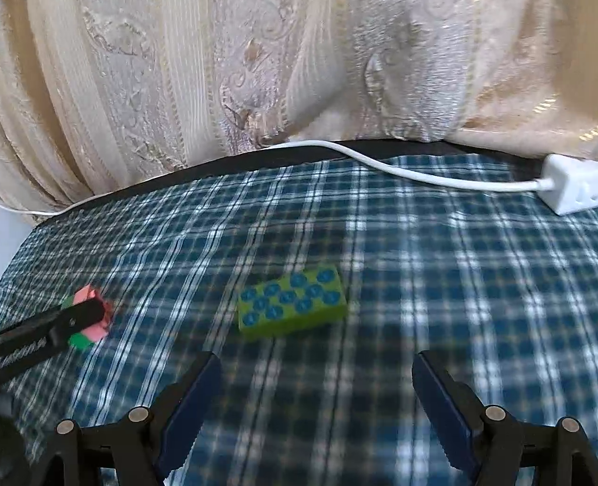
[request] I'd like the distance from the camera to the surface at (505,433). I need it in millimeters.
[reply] 50 millimeters
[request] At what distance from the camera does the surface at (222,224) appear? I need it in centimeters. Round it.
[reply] 25 centimeters
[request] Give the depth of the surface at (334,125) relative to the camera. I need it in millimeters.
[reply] 292 millimeters
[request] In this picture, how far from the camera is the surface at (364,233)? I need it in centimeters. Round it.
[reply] 20 centimeters
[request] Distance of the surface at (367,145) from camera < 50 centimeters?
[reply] yes
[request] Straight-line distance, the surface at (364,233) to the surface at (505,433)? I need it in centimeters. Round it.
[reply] 16 centimeters
